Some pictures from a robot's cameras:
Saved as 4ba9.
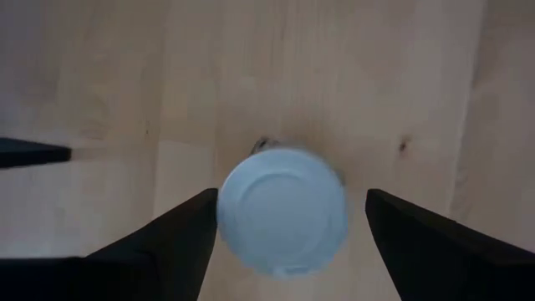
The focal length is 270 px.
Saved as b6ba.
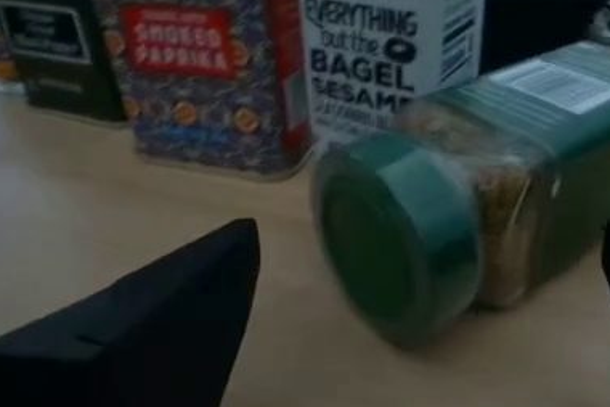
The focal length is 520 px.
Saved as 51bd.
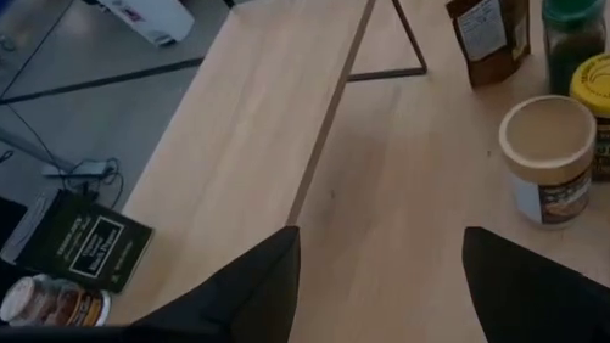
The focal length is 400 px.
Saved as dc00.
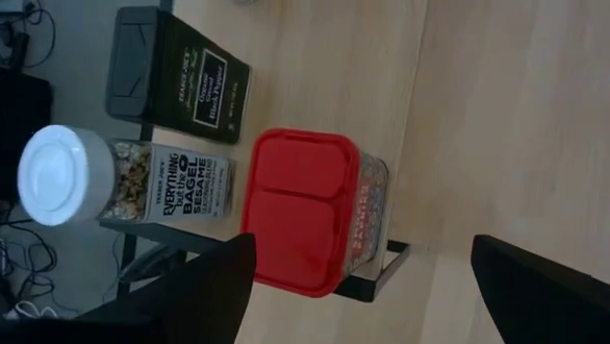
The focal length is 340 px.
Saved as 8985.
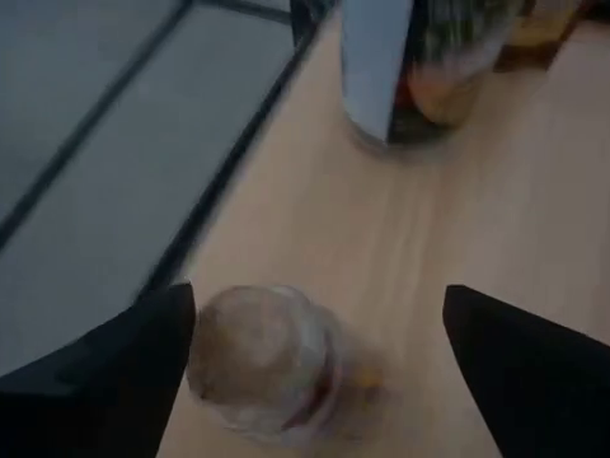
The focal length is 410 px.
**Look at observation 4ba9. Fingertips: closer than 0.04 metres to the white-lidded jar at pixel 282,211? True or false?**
True

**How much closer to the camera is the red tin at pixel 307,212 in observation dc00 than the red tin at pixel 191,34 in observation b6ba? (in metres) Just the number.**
0.024

